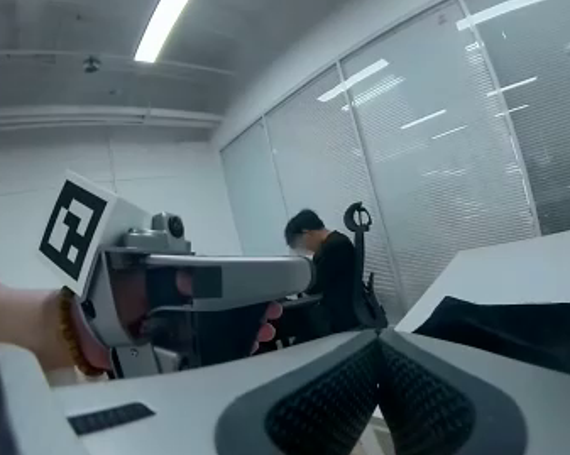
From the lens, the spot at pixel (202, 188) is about 326.1 centimetres away.
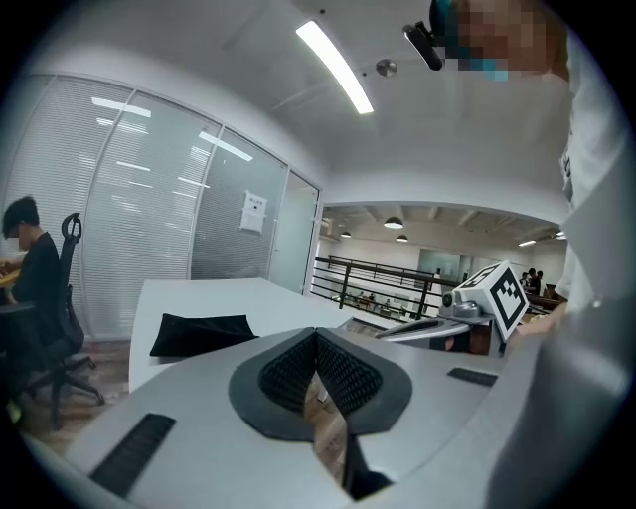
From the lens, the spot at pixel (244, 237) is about 169.3 centimetres away.
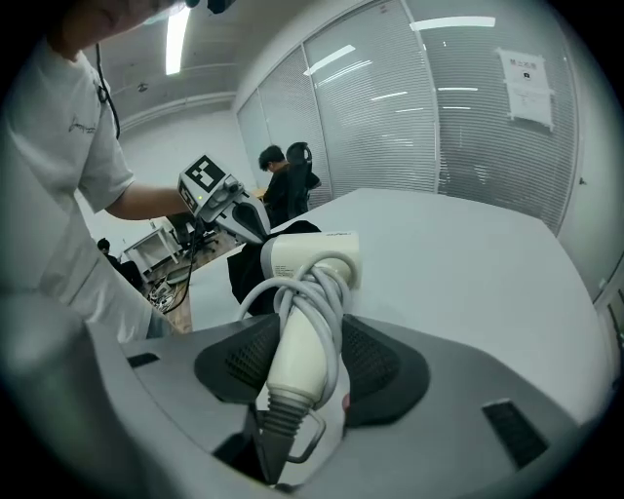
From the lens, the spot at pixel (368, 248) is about 34.0 centimetres away.
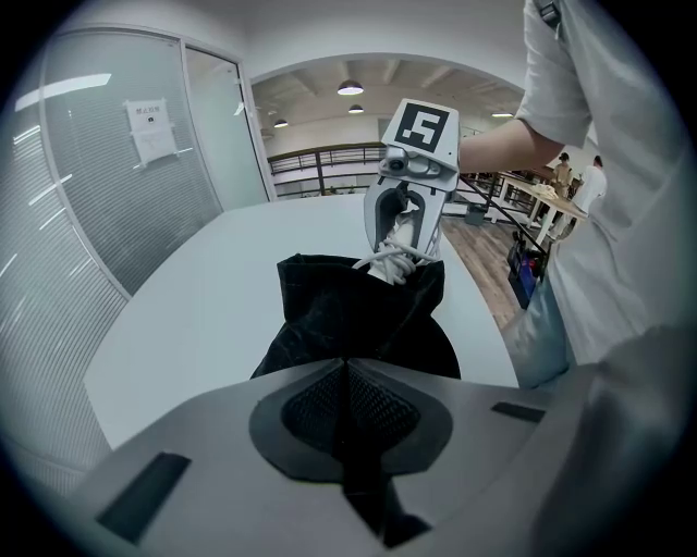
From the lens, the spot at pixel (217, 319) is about 25.5 centimetres away.
